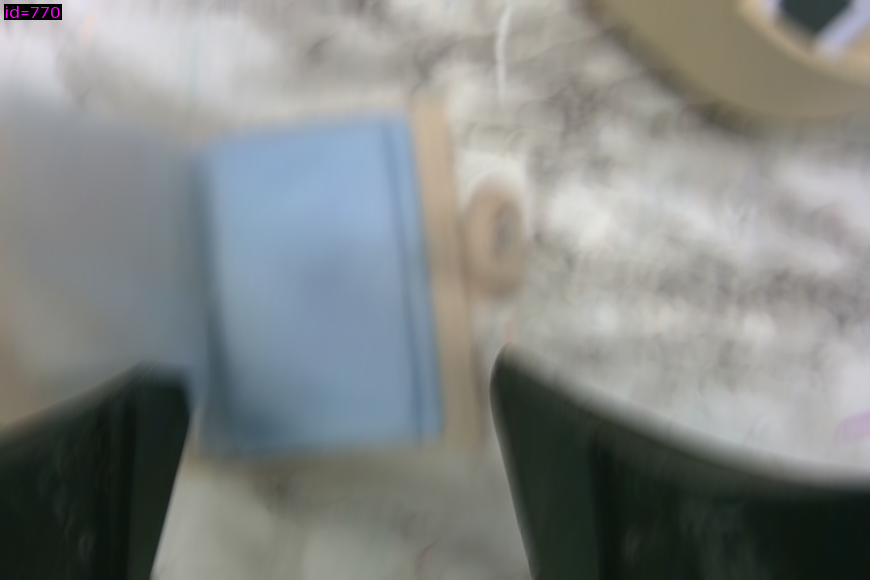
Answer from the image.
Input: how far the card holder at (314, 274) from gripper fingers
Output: It's 2.9 centimeters.
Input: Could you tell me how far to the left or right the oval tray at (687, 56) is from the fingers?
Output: Should be 8.8 centimeters to the right.
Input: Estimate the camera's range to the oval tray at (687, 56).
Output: 13.4 centimeters.
